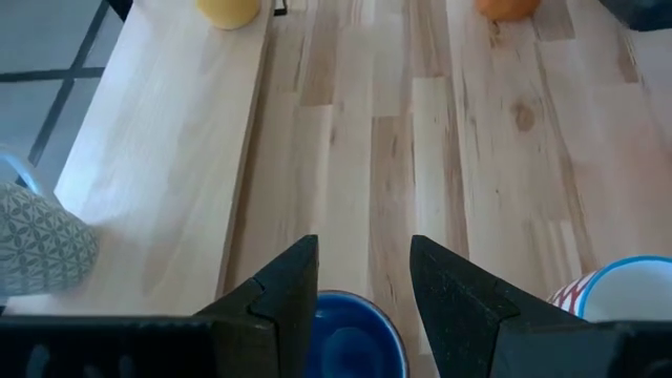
Left or right: where is the grey-patterned mug at (47, 239) relative to the jaws?
A. left B. right
A.
Tell me the sideways offset of the handle at (19, 163) relative to the end effector.
A. left: 0.273 m B. right: 0.273 m
A.
Would the hand remain short of the blue mug at (358, 350) following a 0.2 m forward move along its axis?
A. Yes B. No
B.
How far ahead along the tool axis is the grey-patterned mug at (47, 239) from the TCP?
A. 0.126 m B. 0.068 m
A.
